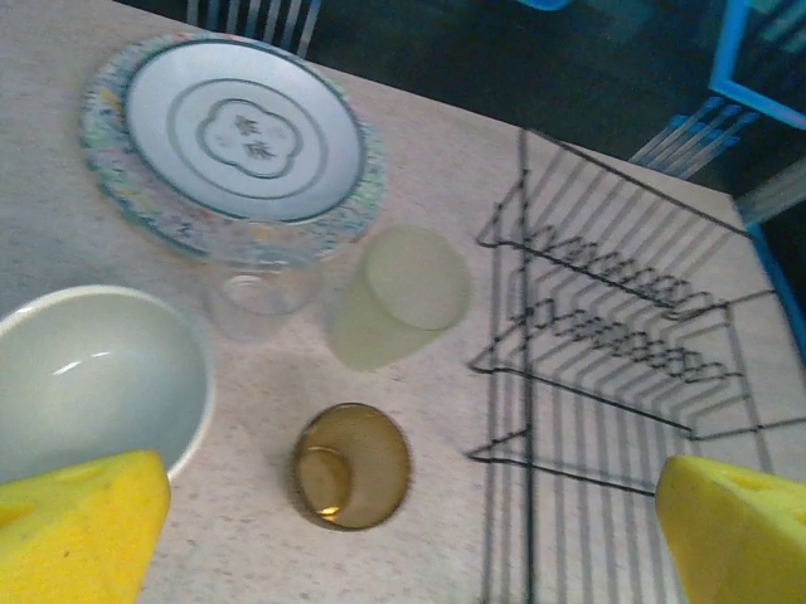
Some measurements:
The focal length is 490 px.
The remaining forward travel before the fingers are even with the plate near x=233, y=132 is 38 cm.
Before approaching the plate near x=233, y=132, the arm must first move 16 cm left and 1 cm up.
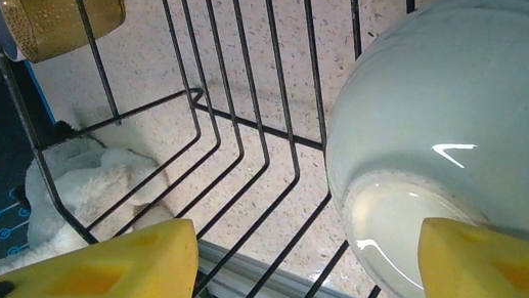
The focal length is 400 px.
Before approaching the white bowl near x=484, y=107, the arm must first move 4 cm right and 3 cm up.
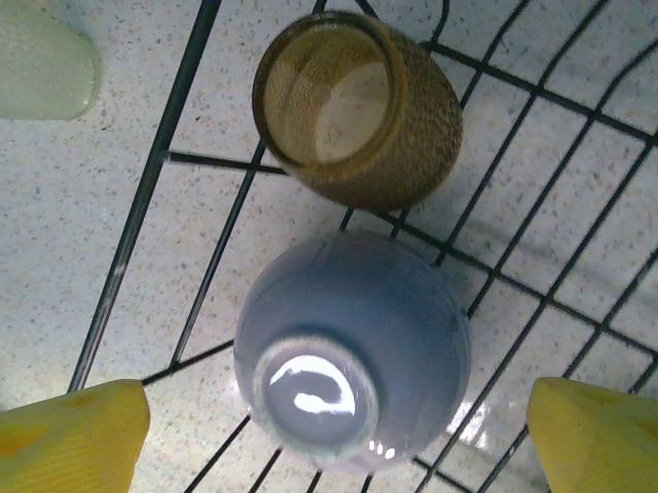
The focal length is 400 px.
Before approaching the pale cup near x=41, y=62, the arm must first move 17 cm left and 7 cm up.
